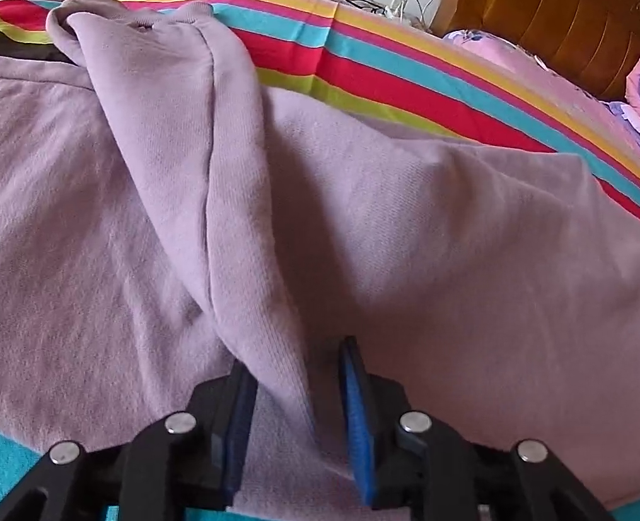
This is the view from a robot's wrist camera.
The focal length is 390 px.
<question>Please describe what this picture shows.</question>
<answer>The picture shows a mauve fabric item spread over a brightly striped cloth, with two black gripper jaws in the foreground and a brown padded surface in the background.</answer>
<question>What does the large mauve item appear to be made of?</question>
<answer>It appears to be made of soft knitted fabric.</answer>
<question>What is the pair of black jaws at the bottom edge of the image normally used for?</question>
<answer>It is normally used for grasping and holding objects.</answer>
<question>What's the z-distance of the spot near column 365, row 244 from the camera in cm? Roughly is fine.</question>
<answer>14 cm.</answer>
